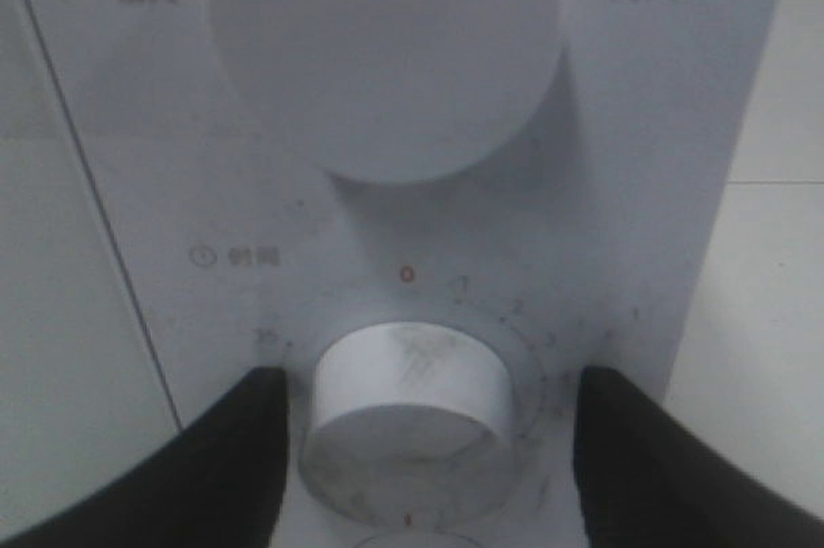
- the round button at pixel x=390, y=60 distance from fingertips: 0.07 m
